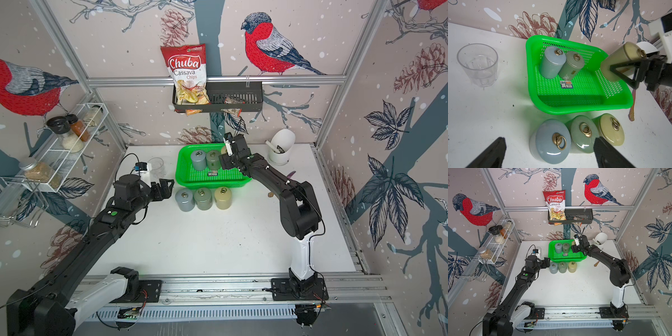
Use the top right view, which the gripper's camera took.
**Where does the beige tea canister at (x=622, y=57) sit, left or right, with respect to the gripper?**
Right.

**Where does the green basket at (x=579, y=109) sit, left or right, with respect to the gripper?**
Right.

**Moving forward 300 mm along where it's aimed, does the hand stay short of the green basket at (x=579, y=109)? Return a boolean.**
False

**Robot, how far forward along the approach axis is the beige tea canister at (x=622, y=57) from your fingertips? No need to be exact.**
0.20 m.

